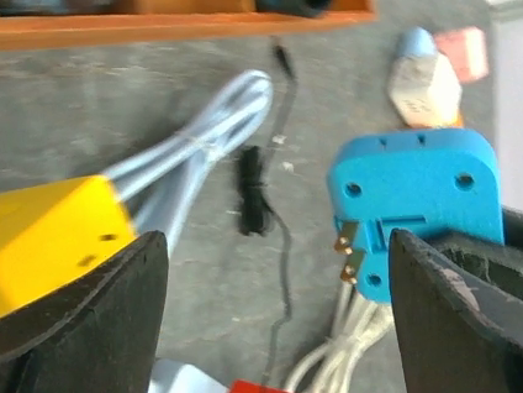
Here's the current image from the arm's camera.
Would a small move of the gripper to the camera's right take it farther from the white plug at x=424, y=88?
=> no
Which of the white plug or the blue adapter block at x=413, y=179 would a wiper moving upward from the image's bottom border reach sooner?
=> the blue adapter block
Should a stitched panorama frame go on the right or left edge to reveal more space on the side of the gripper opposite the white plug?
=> left
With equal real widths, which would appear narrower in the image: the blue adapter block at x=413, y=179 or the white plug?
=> the white plug
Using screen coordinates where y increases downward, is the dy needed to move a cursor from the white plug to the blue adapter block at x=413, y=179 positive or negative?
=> positive
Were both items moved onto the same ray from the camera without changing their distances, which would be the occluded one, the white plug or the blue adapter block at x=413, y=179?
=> the white plug
